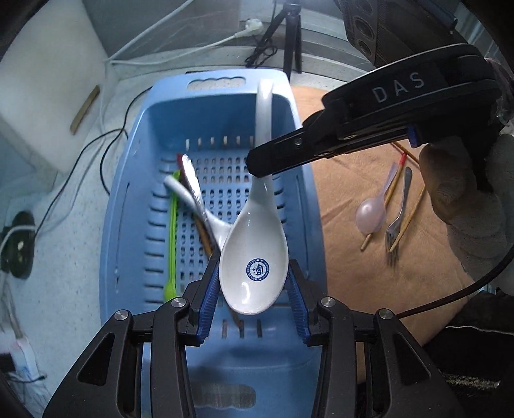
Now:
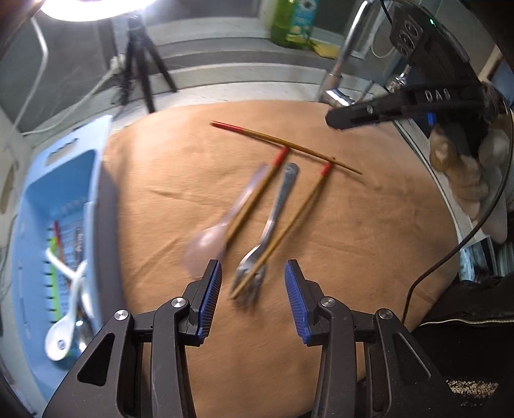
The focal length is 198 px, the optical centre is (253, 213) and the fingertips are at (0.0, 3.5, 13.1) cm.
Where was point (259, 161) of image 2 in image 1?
[391, 158]
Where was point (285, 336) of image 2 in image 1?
[406, 289]
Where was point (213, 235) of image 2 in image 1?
[375, 204]
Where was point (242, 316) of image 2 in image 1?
[389, 269]
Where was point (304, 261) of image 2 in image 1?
[416, 238]
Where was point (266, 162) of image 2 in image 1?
[395, 161]
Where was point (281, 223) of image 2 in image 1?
[407, 208]
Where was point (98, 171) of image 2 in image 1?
[296, 118]
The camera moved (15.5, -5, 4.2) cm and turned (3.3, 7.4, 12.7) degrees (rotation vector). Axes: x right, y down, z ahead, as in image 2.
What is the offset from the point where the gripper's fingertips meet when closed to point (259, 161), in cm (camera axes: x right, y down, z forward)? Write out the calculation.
Same point in image 1: (391, 158)
Lens distortion: too large to triangulate
Depth ≈ 23.8 cm
Right of the camera ≈ 0.8 cm
Down from the camera ≈ -6.4 cm
Offset = (right, down, depth) − fingertips = (0.8, -6.4, 23.8) − (0.0, 3.5, 13.1) = (0.8, -9.9, 10.7) cm
Between the fingers? no
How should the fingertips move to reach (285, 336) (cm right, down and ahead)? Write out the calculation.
Same point in image 1: (406, 289)
Lens distortion: too large to triangulate
Depth ≈ 15.6 cm
Right of the camera ≈ 2.9 cm
Down from the camera ≈ 11.3 cm
Offset = (right, down, depth) − fingertips = (2.9, 11.3, 15.6) − (0.0, 3.5, 13.1) = (2.9, 7.8, 2.5) cm
Between the fingers? no
